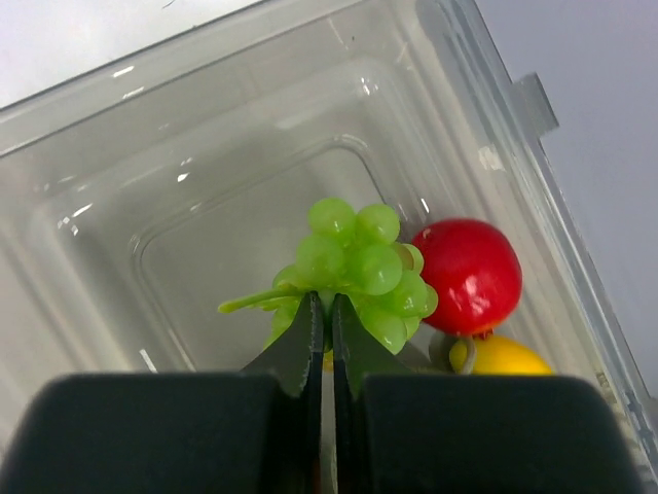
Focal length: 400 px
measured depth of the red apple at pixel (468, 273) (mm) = 243
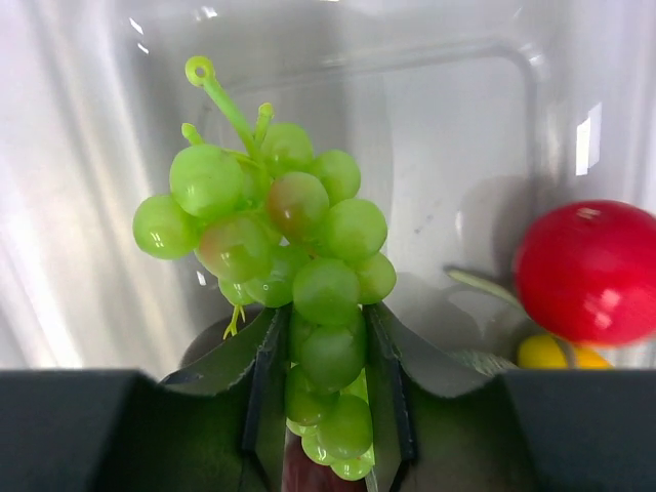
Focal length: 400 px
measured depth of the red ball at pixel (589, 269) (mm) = 188
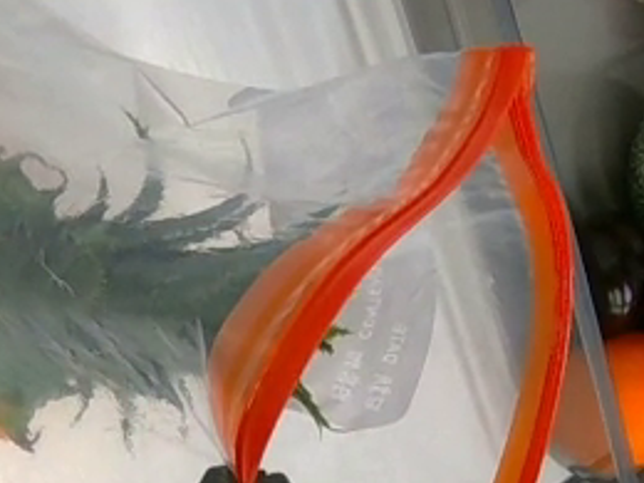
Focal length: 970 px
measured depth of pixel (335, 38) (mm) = 445
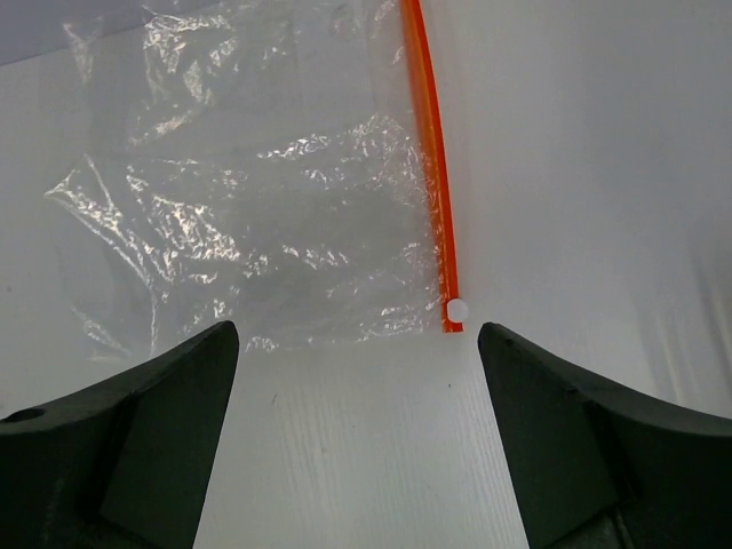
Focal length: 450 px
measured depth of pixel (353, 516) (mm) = 306
